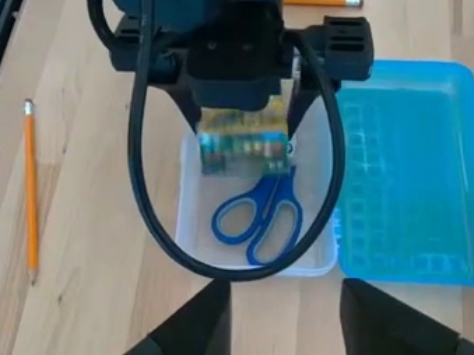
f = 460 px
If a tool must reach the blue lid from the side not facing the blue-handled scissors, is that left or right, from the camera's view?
right
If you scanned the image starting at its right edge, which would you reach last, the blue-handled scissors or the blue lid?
the blue-handled scissors
